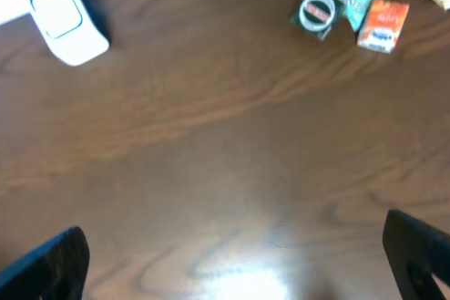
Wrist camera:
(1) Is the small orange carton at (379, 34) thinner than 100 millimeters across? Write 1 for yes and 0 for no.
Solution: 1
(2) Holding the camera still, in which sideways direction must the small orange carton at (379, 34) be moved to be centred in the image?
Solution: left
